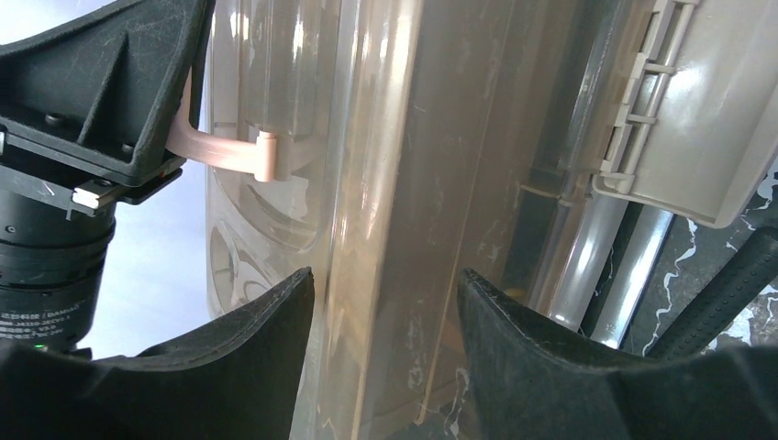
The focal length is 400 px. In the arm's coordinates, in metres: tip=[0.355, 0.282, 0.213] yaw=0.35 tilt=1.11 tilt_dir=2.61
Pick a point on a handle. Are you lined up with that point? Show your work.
Handle: at (750, 270)
Spot straight below the gripper: (384, 274)
Gap right in the picture: about 0.075 m
Gap up in the picture: about -0.014 m
Picture right, in the arm's axes = (cos(yaw), sin(yaw)) = (cos(0.35), sin(0.35)) = (0.939, 0.343)
Picture up, in the arm's axes = (-sin(yaw), cos(yaw)) = (-0.343, 0.939)
Move = gap right * picture right + gap up * picture up = 0.075 * (0.939, 0.343) + (-0.014) * (-0.343, 0.939) = (0.075, 0.013) m
Target = tip + move = (0.355, 0.282) + (0.075, 0.013) = (0.430, 0.295) m
Distance to move = sqrt(0.075^2 + 0.013^2) = 0.076 m
Lined up (within 0.02 m)? 0.076 >= 0.02, so no
